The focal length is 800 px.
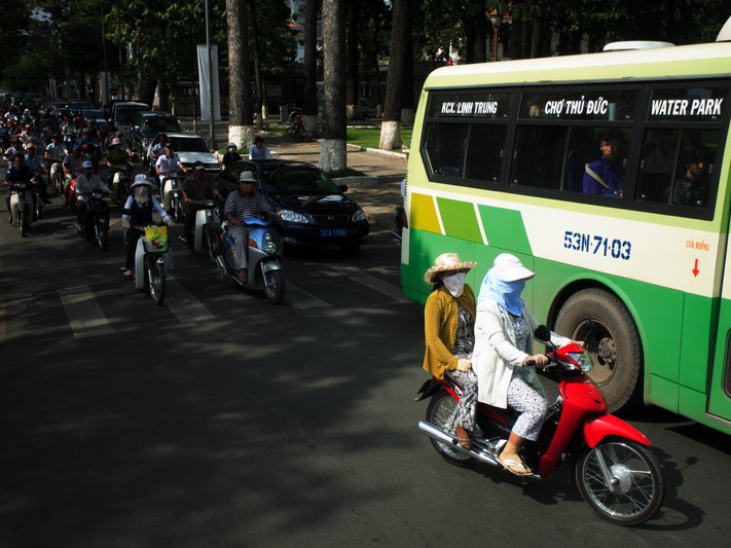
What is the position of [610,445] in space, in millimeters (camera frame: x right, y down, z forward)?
(1514, 1062, 4958)

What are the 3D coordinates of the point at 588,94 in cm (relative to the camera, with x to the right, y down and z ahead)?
(203, -163, 728)

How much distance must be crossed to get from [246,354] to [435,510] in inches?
156

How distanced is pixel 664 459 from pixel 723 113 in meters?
2.62

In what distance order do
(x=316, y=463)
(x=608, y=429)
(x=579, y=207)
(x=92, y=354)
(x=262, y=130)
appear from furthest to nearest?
(x=262, y=130) > (x=92, y=354) > (x=579, y=207) > (x=316, y=463) > (x=608, y=429)

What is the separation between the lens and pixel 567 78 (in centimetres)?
751

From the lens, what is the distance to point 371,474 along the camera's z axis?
18.9 feet

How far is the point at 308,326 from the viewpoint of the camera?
9852 millimetres

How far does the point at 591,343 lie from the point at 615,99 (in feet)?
7.11

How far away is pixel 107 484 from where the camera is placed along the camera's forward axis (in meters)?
5.56

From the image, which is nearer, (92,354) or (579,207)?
(579,207)

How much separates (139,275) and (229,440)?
18.7 feet

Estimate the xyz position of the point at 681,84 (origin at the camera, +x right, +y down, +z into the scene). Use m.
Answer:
(2.49, -1.49, 6.33)

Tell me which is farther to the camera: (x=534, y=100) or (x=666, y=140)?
(x=534, y=100)

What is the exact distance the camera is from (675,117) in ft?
20.8

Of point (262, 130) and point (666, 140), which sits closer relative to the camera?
point (666, 140)

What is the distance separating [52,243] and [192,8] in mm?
25248

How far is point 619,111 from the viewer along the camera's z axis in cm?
691

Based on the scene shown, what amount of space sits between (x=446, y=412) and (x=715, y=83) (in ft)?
10.4

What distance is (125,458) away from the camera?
19.7 feet

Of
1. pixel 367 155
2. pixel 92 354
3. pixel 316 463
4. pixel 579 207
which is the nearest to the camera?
pixel 316 463

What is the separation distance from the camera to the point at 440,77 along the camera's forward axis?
949cm

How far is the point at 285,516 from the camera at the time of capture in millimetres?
5116
